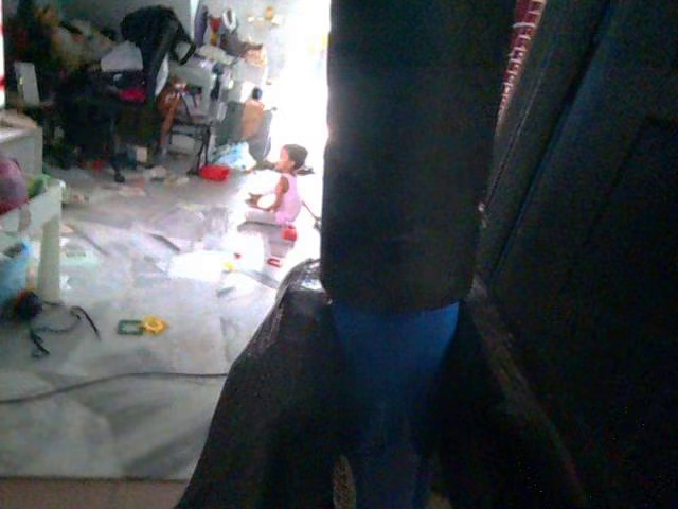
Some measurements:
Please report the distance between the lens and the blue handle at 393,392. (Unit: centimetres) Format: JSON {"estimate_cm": 6.9}
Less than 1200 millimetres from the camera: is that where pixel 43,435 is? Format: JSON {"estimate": true}
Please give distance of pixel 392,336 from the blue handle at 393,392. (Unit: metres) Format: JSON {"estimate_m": 0.011}
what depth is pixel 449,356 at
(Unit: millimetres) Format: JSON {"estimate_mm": 70}
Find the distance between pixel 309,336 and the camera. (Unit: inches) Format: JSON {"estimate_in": 2.6}
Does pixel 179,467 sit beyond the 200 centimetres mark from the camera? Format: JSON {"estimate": false}
